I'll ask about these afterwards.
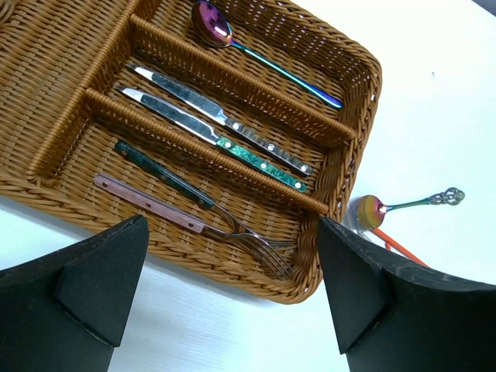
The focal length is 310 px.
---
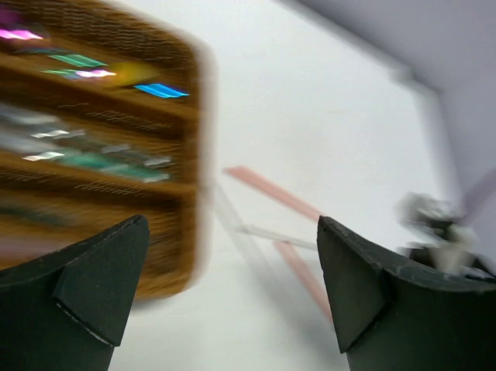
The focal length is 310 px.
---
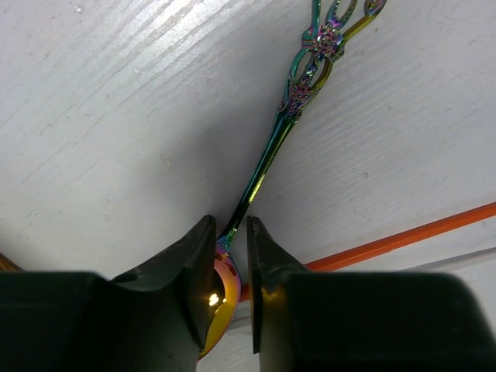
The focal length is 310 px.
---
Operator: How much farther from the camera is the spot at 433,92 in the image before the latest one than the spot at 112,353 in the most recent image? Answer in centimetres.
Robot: 83.7
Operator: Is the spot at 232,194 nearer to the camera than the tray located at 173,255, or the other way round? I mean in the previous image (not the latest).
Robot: tray located at 173,255
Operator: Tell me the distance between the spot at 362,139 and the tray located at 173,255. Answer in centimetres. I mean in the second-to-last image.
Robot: 49.0
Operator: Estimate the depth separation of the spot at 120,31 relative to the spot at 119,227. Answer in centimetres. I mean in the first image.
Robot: 14.8
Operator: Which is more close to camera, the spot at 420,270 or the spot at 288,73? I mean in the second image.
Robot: spot at 420,270
